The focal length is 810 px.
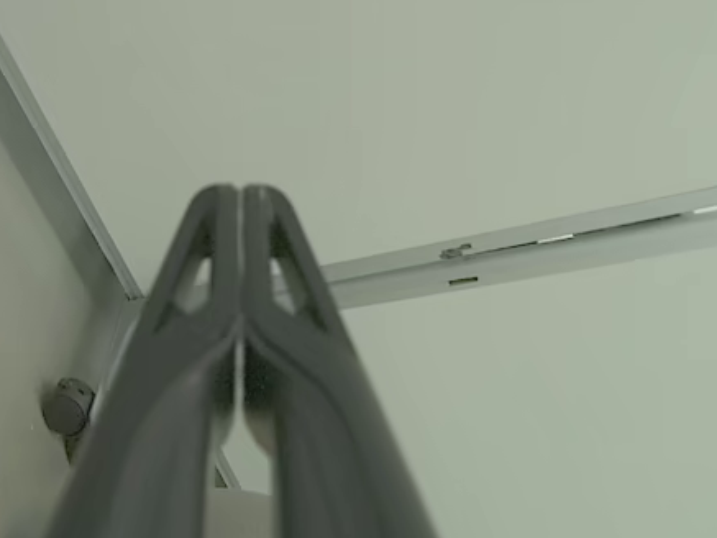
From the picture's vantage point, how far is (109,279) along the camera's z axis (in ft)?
3.357

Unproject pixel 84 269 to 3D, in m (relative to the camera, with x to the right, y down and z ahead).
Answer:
(-0.352, 0.003, 1.013)

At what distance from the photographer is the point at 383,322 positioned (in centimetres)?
103.8

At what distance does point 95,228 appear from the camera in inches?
37.02

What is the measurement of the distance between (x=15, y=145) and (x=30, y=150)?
18 mm

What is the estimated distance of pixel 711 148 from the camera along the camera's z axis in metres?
0.892

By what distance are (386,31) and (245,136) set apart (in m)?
0.191

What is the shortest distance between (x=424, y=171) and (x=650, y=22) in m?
0.264

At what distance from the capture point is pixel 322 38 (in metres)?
0.794

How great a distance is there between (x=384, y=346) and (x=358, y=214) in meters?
0.206

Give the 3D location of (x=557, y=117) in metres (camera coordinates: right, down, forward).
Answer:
(0.205, -0.160, 0.863)

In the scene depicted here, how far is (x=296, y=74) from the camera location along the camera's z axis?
820mm

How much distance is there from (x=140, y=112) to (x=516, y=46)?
395 millimetres

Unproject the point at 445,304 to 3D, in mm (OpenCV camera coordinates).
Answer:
(105, 39, 1024)

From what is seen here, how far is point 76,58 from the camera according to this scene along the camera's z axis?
0.797 metres

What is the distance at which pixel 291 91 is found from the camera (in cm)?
83.1

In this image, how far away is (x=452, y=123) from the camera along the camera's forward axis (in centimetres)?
86.4

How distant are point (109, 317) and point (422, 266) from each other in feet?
1.351
